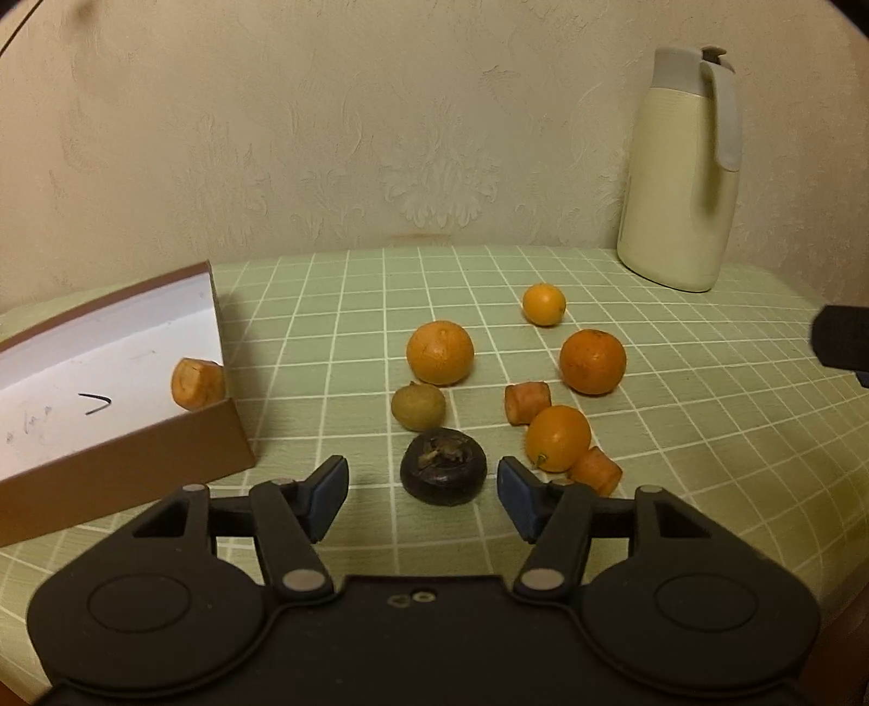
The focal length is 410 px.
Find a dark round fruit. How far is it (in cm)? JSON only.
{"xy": [441, 464], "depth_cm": 17.2}
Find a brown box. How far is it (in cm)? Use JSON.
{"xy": [134, 461], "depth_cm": 15.1}
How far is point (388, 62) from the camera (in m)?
0.332
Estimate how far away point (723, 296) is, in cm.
37.1
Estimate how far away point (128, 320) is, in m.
0.289
